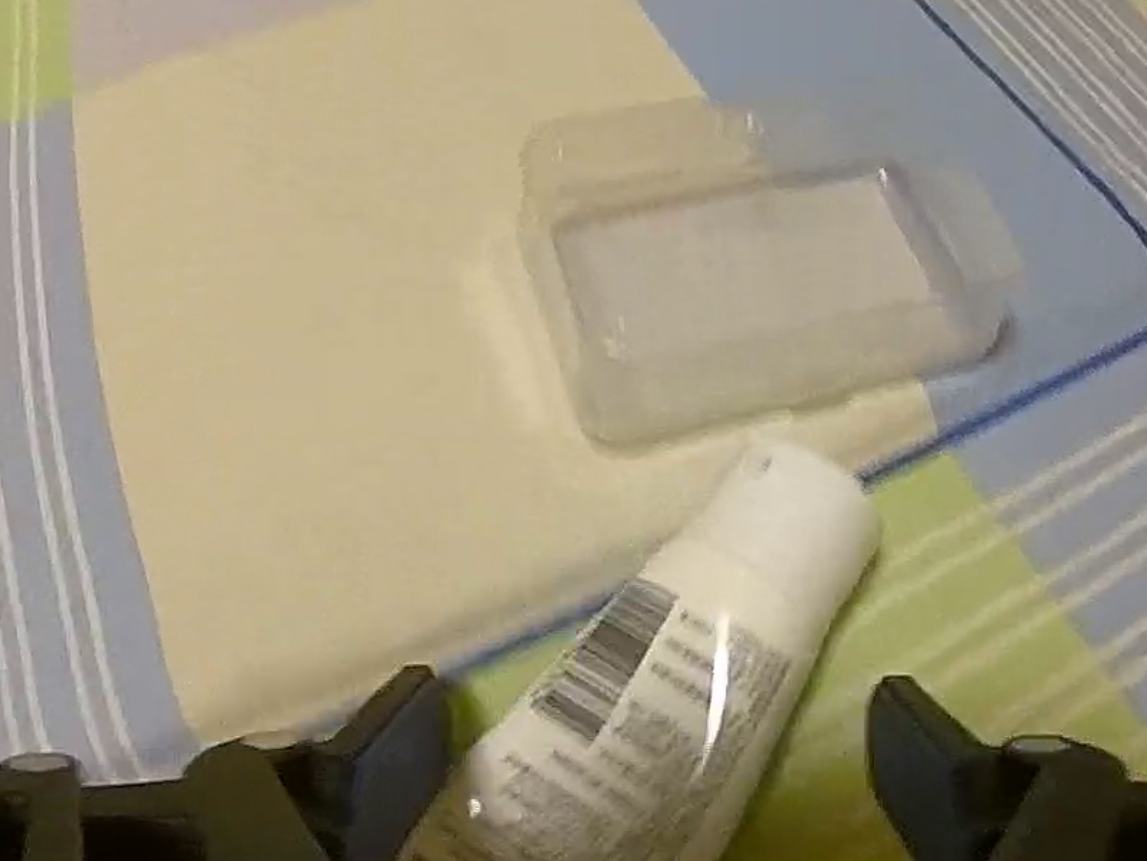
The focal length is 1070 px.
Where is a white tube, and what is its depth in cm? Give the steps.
Position in the image: (650, 717)
Endpoints: (552, 672), (747, 807)
Size in the image = √((747 − 552)² + (807 − 672)²) = 237 px
Physical size ≈ 3.2 cm
Depth = focal length × physical size / size in the image = 1070 × 3.2 / 237 = 14.4 cm
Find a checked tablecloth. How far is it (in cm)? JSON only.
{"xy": [262, 243], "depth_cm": 20.8}
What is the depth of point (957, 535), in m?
0.188
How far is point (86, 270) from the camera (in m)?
0.200
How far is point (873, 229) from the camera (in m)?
0.224
